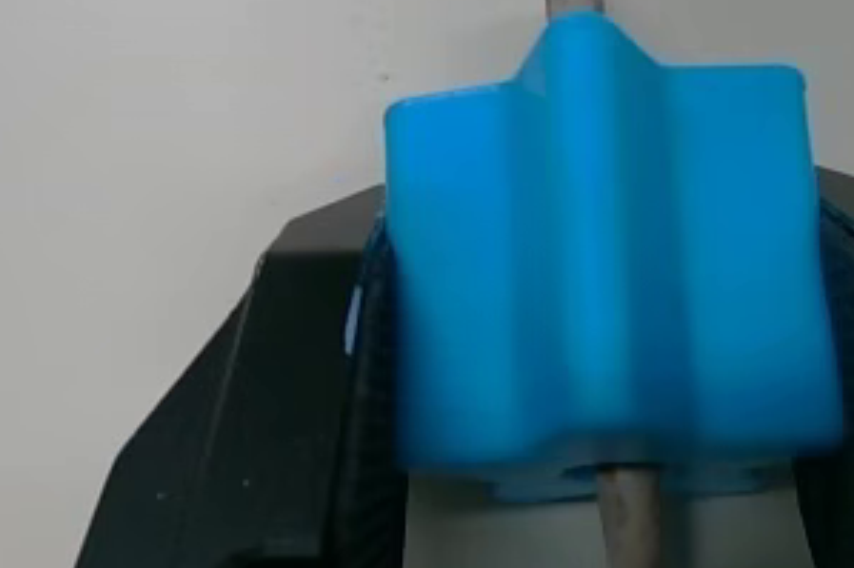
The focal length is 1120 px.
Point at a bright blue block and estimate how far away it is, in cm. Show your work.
Position in the image: (601, 215)
Edge pixels: (595, 16), (623, 461)
Span in the image = √((623 - 595)² + (461 - 16)²) = 446 px
True span ≈ 3.0 cm
Distance from the camera = focal length · true span / span in the image = 1120 · 3.0 / 446 = 7.5 cm
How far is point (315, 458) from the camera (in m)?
0.06
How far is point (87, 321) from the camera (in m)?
0.10
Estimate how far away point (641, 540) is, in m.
0.08
